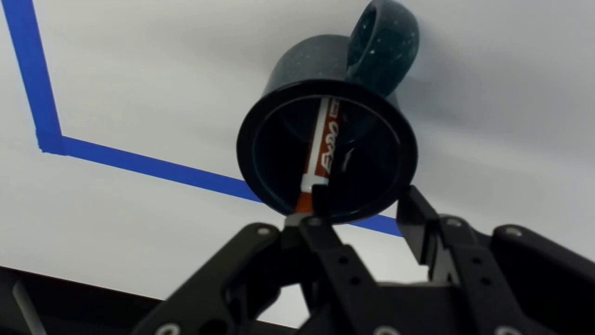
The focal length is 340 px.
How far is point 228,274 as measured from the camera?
9.7 centimetres

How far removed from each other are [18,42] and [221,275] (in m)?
0.290

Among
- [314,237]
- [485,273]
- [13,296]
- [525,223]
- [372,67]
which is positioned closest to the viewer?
[485,273]

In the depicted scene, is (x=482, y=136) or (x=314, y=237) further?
(x=482, y=136)

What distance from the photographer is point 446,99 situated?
261mm

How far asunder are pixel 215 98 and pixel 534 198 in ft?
0.975

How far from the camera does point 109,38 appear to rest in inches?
10.15

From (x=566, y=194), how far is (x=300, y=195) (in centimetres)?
25.3

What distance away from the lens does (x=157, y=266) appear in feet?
1.441

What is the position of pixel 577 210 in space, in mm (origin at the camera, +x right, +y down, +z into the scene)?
(255, 38, 314)

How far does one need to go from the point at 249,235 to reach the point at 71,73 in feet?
0.837

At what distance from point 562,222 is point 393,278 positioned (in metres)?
0.182

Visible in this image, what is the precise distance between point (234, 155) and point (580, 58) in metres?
0.273

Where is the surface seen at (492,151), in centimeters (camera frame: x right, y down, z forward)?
(16.2, -1.4, 28.6)

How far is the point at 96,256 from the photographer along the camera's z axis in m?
0.436

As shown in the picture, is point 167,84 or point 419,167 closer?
point 167,84

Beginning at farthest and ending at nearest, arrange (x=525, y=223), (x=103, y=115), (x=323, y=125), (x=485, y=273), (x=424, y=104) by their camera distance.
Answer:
(x=525, y=223)
(x=103, y=115)
(x=424, y=104)
(x=323, y=125)
(x=485, y=273)

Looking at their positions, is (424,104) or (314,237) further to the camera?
(424,104)

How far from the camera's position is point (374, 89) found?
0.175 metres

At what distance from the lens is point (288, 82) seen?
0.176 metres

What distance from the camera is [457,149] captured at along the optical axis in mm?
288

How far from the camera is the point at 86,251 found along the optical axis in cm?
43.1

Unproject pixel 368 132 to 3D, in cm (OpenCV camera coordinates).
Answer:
(4.7, -2.5, 23.2)
